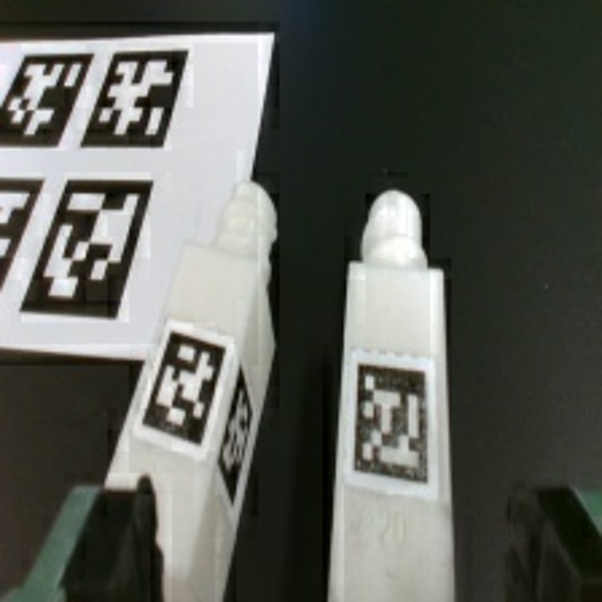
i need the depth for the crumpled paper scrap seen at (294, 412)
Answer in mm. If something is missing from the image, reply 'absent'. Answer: absent
